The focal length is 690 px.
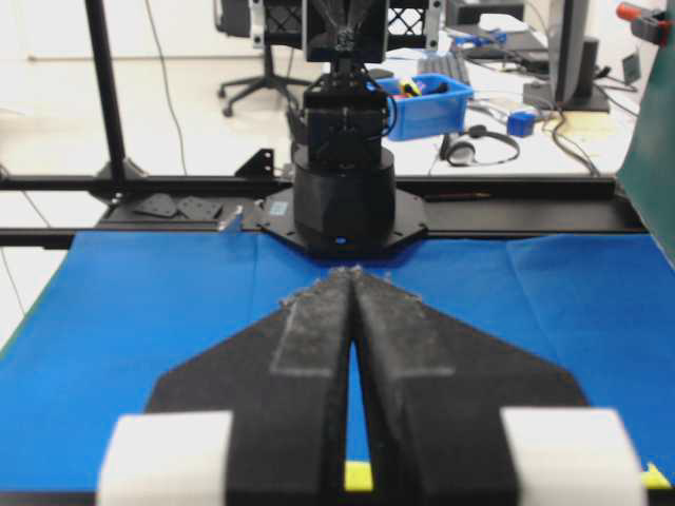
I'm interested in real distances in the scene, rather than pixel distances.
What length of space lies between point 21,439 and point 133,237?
0.331 m

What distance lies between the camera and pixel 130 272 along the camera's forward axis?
754 millimetres

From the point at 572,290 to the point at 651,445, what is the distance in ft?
0.730

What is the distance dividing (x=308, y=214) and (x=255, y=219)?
0.095 m

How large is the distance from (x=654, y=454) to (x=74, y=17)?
15.316 feet

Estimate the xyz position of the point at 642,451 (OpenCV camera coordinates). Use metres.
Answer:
(0.238, 0.145, 0.527)

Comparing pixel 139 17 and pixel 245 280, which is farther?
pixel 139 17

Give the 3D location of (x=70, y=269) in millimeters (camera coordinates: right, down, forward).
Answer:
(-291, 7, 759)

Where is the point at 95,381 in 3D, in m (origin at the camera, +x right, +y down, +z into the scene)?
(-0.207, 0.103, 0.596)

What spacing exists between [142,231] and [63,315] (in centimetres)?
18.2

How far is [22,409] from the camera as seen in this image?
0.565m

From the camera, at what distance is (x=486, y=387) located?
82mm

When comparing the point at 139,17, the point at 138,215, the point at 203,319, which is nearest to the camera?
the point at 203,319

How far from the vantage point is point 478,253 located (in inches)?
31.14

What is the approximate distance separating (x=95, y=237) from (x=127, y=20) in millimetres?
3881

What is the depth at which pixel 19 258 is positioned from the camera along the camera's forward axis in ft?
2.784

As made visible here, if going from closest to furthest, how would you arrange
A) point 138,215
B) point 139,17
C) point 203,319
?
point 203,319, point 138,215, point 139,17

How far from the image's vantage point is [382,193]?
0.778 m

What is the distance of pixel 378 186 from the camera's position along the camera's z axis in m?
0.768

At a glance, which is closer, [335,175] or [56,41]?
[335,175]

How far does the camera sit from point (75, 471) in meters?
0.508

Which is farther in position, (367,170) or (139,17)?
(139,17)

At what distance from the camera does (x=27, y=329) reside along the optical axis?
0.663m
